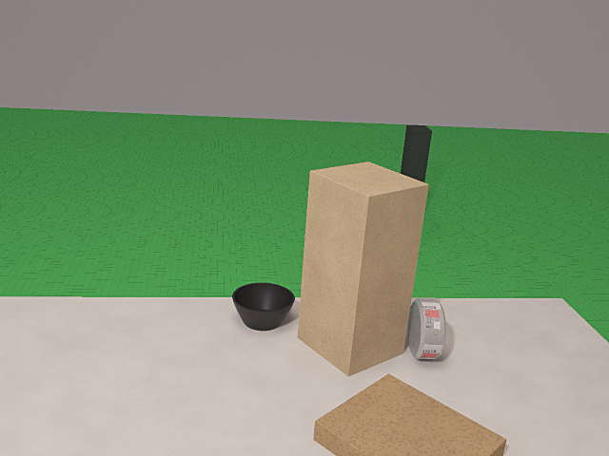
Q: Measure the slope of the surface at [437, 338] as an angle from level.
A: 77°
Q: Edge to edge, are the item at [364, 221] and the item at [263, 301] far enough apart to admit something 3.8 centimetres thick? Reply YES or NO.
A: NO
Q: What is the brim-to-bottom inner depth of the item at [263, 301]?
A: 3.8 centimetres
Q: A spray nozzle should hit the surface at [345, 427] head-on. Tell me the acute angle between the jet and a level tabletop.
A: 90°
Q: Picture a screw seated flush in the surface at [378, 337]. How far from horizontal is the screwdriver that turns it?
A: 0°
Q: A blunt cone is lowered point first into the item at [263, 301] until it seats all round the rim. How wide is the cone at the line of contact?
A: 8.9 centimetres
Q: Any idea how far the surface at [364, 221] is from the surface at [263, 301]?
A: 29.7 centimetres
